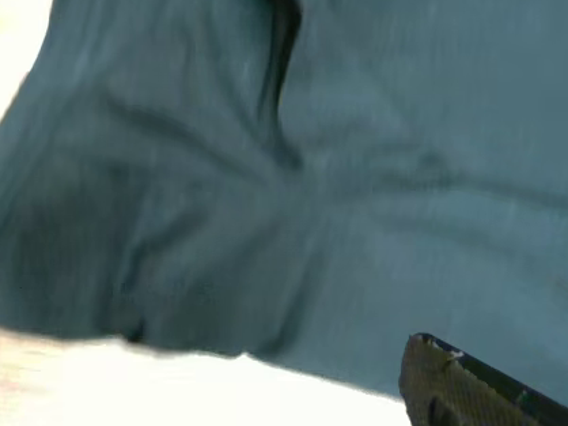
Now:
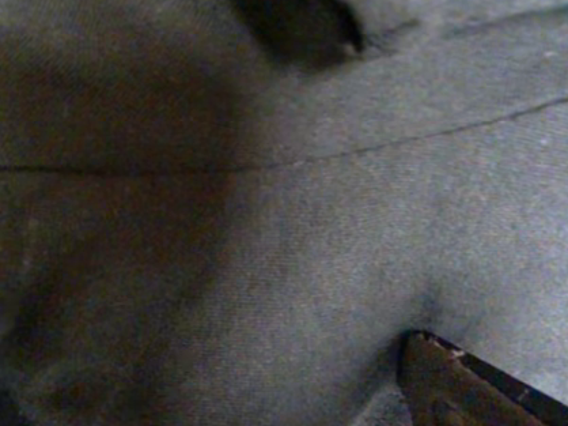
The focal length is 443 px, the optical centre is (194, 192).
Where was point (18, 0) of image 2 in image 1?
[190, 124]
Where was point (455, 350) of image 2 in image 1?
on the gripper
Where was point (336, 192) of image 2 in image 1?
[290, 218]
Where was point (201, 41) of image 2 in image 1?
[252, 152]
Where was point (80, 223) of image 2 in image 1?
[190, 209]
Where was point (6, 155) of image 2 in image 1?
[169, 177]
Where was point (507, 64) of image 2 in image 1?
[360, 183]
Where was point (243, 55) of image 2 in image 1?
[266, 160]
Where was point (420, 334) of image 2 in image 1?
on the gripper
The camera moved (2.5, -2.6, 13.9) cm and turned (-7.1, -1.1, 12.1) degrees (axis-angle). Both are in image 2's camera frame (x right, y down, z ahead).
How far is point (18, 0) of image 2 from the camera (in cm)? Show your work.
Match in image 1: (190, 124)
Lens distortion: small
Without the rotation = (190, 124) rotated by (7.1, 1.1, -12.1) degrees = (178, 68)
Disparity in x = 178 - 18 = 160 px
Pixels from centre = 178 - 194 = -16 px
Depth = (focal length * move right - pixels from centre * move ahead) / disparity = (443 * 2.5 - (-16) * 13.9) / 160 = (1107.5 - (-222.4)) / 160 = 1329.9 / 160 = 8.3 cm
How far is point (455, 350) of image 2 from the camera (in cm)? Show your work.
Match in image 1: it moves with the camera, so can't triangulate
Estimated depth: about 8.2 cm
